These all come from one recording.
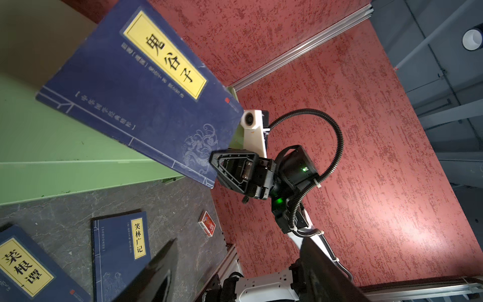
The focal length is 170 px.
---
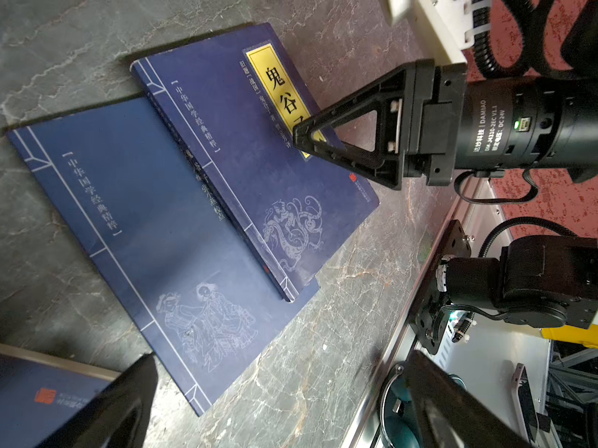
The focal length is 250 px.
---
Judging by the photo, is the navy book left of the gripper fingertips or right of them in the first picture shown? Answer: Left.
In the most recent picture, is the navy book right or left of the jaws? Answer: Left.
